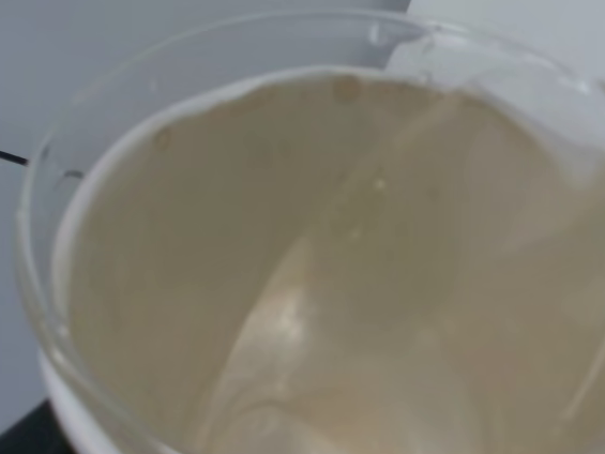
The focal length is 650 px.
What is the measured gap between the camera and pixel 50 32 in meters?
0.418

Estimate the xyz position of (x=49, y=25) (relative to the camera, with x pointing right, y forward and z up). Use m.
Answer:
(-0.160, 0.416, 0.128)

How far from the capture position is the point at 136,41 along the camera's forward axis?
0.433m

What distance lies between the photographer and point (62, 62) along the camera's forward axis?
1.391 feet

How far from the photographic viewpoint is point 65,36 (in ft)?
1.381

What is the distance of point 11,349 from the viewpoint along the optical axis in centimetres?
46.1

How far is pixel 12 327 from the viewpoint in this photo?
457 mm

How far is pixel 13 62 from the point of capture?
41.5 cm

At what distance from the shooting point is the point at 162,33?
43.7cm

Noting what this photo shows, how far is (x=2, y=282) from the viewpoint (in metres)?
0.446
